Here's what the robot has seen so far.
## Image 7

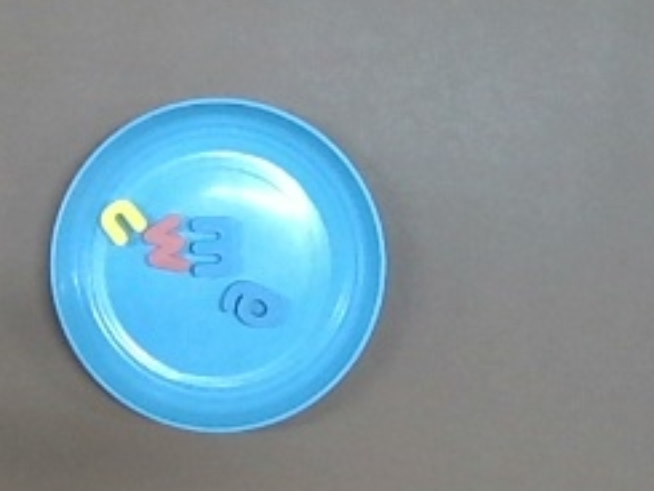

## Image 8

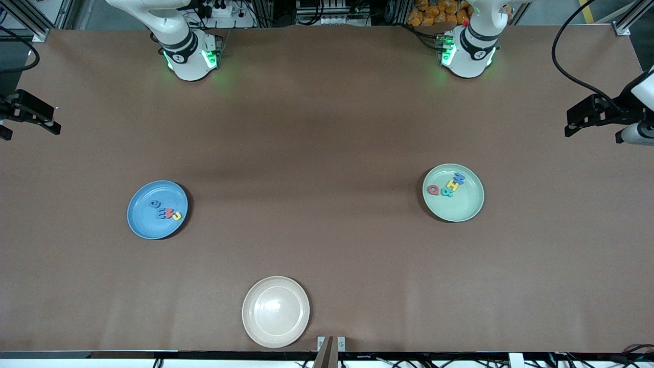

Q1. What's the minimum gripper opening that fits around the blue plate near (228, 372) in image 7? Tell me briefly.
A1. I'd estimate 19.8 cm.

